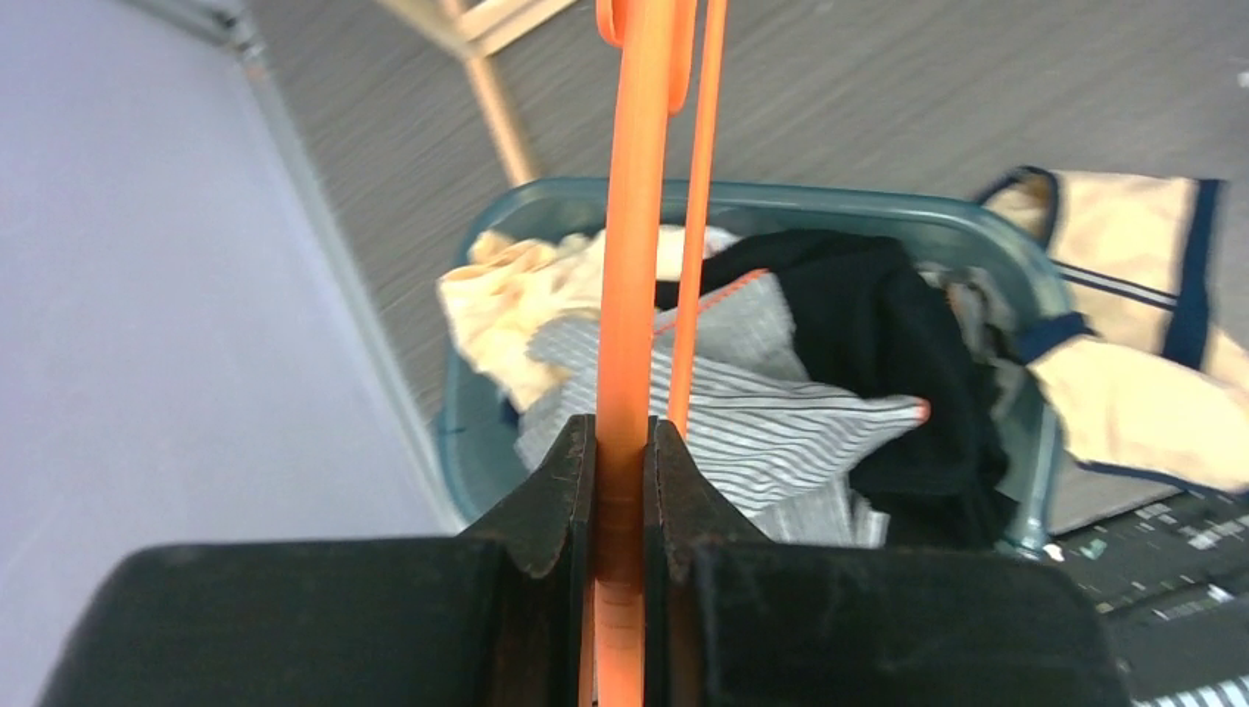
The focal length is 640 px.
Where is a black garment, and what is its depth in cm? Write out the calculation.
Pixel: (878, 339)
Opposite edges: (778, 232), (1001, 535)
Span in pixels = sqrt((1001 - 778)^2 + (535 - 232)^2) = 376 px
True span: about 20.1 cm
Depth = focal length * true span / span in pixels = 640 * 20.1 / 376 = 34.2 cm
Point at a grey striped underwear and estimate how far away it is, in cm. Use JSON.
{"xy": [787, 430], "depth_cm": 33.1}
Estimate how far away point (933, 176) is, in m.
0.41
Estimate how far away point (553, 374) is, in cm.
42.3
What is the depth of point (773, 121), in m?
0.44
